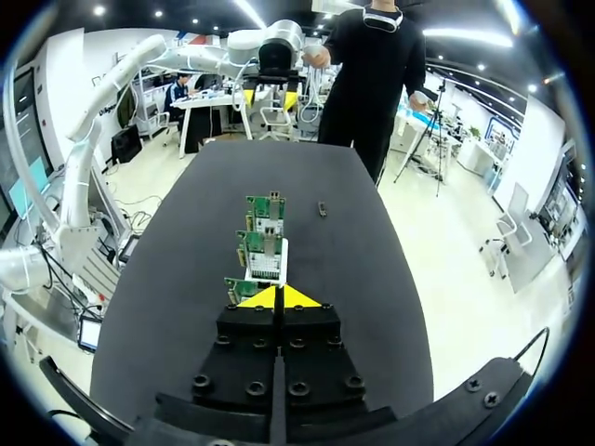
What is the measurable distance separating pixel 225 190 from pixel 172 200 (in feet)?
0.563

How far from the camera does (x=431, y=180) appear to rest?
7.442 ft

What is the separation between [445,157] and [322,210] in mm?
3040

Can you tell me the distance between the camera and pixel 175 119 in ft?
7.372

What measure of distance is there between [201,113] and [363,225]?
2.373 meters

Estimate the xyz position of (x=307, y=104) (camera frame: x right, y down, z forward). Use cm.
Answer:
(27.5, -150.5, 231.2)

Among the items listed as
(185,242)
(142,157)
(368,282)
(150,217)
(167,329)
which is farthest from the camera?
(142,157)

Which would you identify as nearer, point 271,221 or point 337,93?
point 271,221

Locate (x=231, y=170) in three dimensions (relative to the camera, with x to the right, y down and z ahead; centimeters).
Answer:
(-18.9, -15.9, 64.0)

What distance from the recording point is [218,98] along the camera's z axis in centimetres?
174.9

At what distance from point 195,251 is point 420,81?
3.833 feet

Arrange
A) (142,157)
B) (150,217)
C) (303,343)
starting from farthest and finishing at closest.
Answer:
(142,157) > (150,217) > (303,343)

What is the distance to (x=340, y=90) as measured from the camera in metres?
0.799

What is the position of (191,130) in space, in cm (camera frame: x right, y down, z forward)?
(-121.0, -110.9, 213.5)

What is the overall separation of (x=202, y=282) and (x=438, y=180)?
3.163 meters

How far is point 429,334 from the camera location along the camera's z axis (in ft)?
2.892

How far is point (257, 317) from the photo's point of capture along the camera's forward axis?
86 millimetres

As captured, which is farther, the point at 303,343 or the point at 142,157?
the point at 142,157

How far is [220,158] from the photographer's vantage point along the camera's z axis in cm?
70.1

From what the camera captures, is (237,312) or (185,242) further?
(185,242)

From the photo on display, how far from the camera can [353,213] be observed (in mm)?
509

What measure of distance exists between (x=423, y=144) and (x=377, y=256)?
3.357 metres

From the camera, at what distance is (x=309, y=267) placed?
39.2 centimetres
